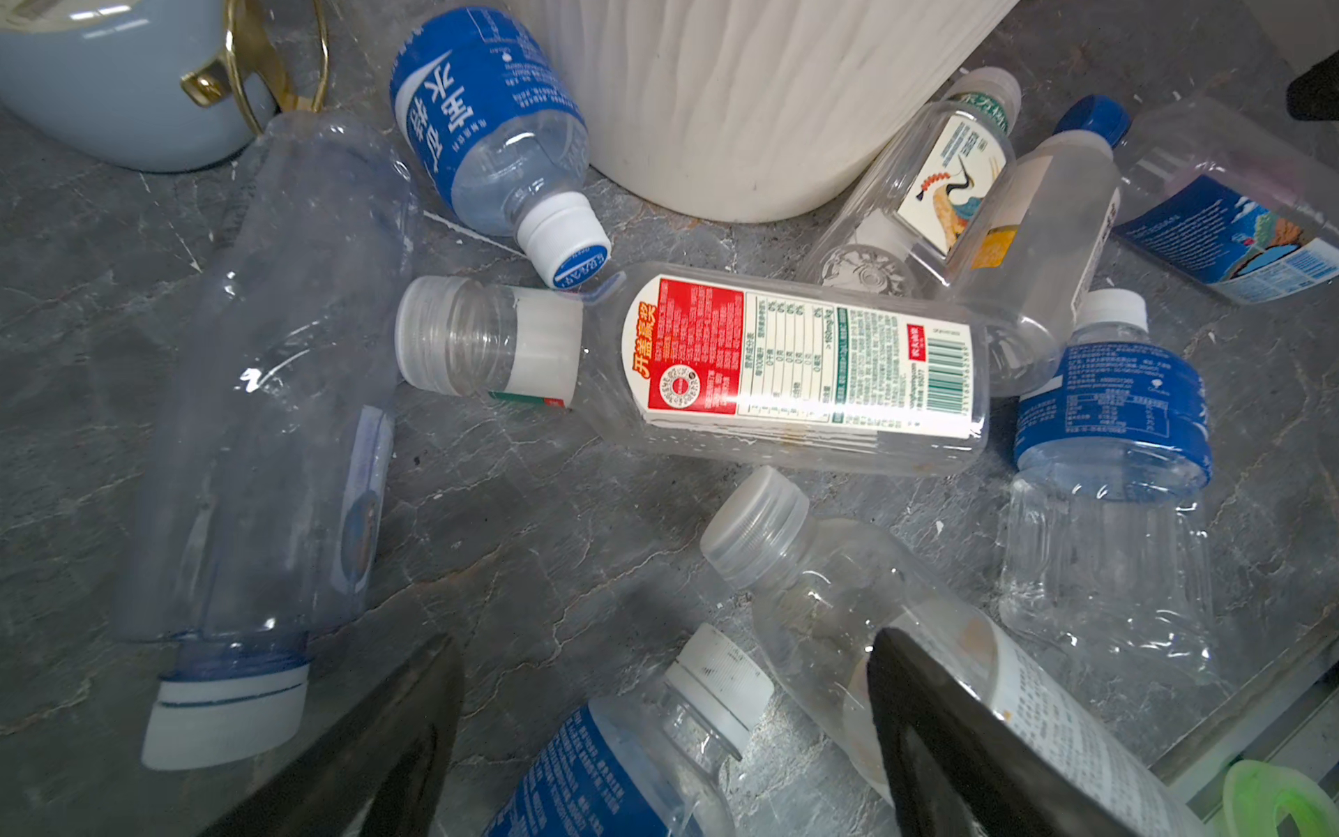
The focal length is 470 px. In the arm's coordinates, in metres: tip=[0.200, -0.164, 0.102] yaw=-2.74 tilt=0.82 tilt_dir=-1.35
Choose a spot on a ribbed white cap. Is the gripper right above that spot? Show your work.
Ribbed white cap: pixel (722, 684)
Spot straight below the gripper: (617, 622)
Offset right in the image ≈ 0.027 m
Offset up in the image ≈ -0.013 m
Image right, in the arm's axes = (cos(yaw), sin(yaw)) = (cos(-2.74), sin(-2.74)) = (-0.920, -0.391)
Image up, in the arm's axes = (-sin(yaw), cos(yaw)) = (0.391, -0.920)
Move = offset right × image right + offset up × image up = 0.027 × (-0.920, -0.391) + (-0.013) × (0.391, -0.920) = (-0.030, 0.001) m
New position = tip + move = (0.200, -0.164) + (-0.030, 0.001) = (0.170, -0.163) m
Distance to move = √((-0.030)² + 0.001²) = 0.030 m
Lined up (within 0.02 m)? 0.030 ≥ 0.02, so no
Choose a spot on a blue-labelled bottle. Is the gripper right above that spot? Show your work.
Blue-labelled bottle: pixel (490, 123)
Spot straight below the gripper: (617, 622)
Offset right in the image ≈ -0.055 m
Offset up in the image ≈ 0.153 m
Image right, in the arm's axes = (cos(yaw), sin(yaw)) = (cos(-2.74), sin(-2.74)) = (-0.920, -0.391)
Image up, in the arm's axes = (-sin(yaw), cos(yaw)) = (0.391, -0.920)
Move = offset right × image right + offset up × image up = -0.055 × (-0.920, -0.391) + 0.153 × (0.391, -0.920) = (0.110, -0.119) m
New position = tip + move = (0.200, -0.164) + (0.110, -0.119) = (0.310, -0.283) m
Distance to move = √(0.110² + (-0.119)²) = 0.162 m
Lined up (within 0.02 m)? 0.162 ≥ 0.02, so no
